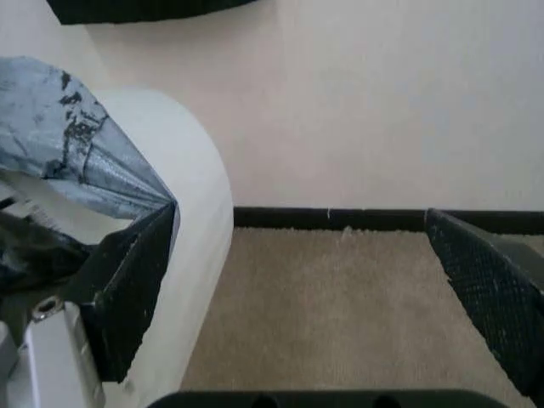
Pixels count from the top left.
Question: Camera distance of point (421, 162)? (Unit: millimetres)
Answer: 514 mm

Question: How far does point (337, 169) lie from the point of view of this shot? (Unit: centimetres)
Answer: 55.3 cm

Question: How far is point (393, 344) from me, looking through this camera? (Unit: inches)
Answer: 20.8 in

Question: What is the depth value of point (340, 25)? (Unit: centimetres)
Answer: 38.2 cm

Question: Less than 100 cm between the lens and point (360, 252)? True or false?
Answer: True

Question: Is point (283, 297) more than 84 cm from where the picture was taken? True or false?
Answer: False

